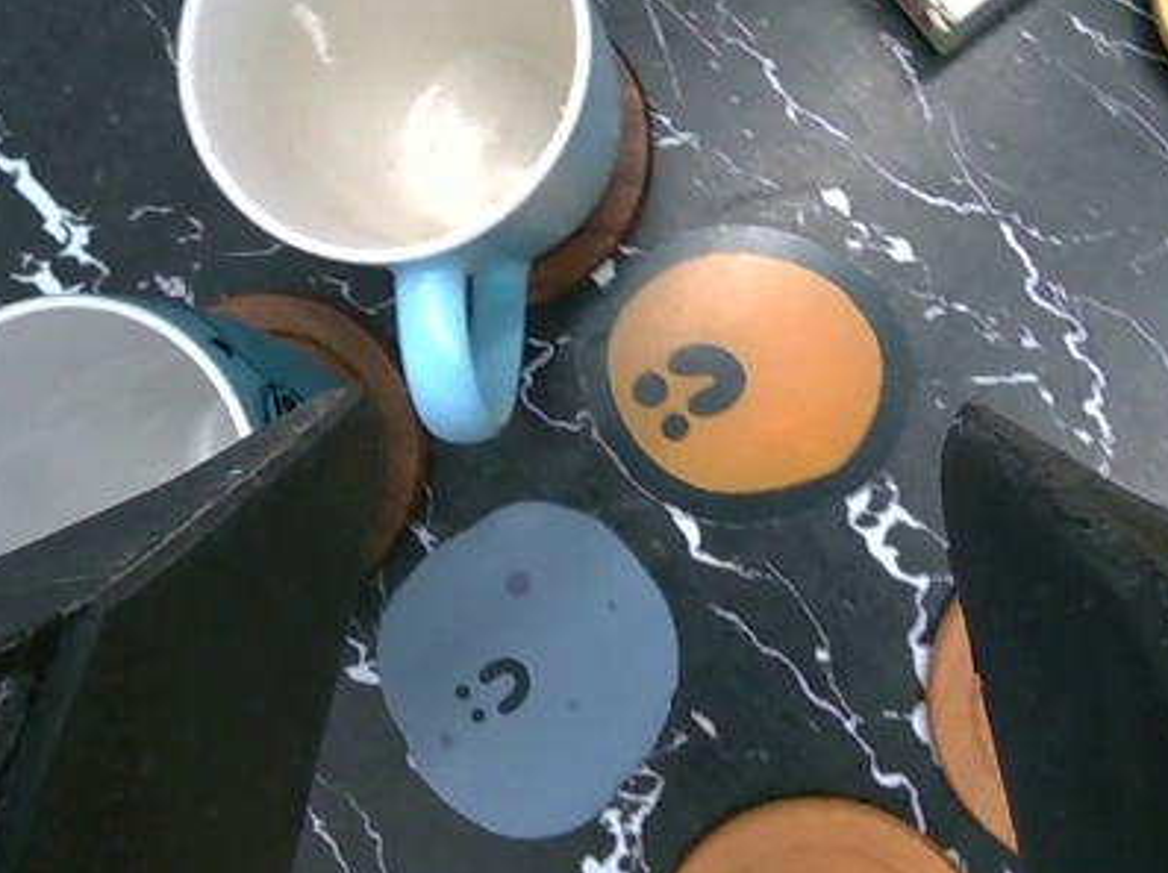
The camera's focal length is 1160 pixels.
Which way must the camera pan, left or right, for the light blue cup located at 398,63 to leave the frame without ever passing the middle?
right
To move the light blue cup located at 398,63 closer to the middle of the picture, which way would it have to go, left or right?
right
